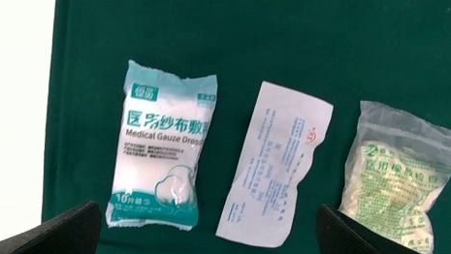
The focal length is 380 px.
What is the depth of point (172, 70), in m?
0.245
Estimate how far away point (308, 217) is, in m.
0.288
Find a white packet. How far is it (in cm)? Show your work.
Location: (288, 124)
Edge pixels: (250, 245), (299, 92)
Size in pixels = sqrt((299 - 250)^2 + (245 - 92)^2) = 161 px
Real size ≈ 11.5 cm
Distance from the camera = focal length * real size / size in pixels = 380 * 11.5 / 161 = 27.1 cm
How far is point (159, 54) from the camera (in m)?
0.241
